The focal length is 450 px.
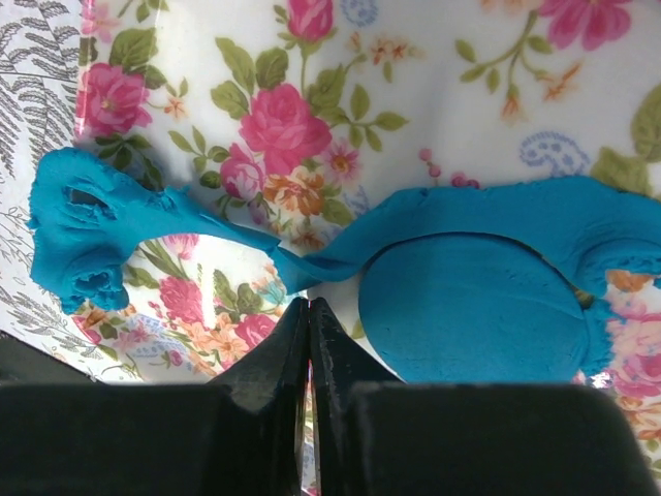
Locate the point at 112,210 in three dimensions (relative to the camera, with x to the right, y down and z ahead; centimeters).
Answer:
(-7.3, -1.3, 14.6)

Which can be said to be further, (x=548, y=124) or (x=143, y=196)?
(x=143, y=196)

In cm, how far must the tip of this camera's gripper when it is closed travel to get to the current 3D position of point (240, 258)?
3.0

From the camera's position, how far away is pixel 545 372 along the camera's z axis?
0.125 m

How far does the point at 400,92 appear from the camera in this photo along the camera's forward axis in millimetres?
104

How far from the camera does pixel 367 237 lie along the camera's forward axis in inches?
4.89

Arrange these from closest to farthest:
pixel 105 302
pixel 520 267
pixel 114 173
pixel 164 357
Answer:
pixel 520 267, pixel 114 173, pixel 105 302, pixel 164 357

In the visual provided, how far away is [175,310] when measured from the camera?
187mm

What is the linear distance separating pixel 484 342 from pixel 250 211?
0.080 m

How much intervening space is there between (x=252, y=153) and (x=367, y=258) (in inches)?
1.76

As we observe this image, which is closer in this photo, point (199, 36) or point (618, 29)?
point (618, 29)

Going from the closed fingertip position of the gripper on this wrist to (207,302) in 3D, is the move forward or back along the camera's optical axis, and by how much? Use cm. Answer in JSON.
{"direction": "forward", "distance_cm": 2.6}

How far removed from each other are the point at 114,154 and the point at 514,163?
11.9cm

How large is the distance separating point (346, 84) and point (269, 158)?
32mm

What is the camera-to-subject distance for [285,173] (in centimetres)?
12.8

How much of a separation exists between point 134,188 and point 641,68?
0.431 ft

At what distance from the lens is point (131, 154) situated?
0.477 ft

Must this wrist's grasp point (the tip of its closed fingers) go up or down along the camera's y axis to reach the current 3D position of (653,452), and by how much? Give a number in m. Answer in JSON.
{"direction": "down", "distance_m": 0.039}

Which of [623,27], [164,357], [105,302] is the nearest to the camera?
[623,27]

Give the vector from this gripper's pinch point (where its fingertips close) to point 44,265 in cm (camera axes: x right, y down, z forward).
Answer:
(-9.4, -1.4, 0.3)

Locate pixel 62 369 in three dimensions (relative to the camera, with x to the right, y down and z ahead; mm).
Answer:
(-168, 76, 271)

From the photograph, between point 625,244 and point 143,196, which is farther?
point 143,196

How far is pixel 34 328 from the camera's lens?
25.6 centimetres

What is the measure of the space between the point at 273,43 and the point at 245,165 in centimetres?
3.6

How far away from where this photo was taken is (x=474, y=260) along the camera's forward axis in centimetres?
11.5

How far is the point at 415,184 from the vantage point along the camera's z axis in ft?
0.377

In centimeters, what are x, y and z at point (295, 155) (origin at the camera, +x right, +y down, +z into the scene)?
(-1.0, -2.5, 12.3)
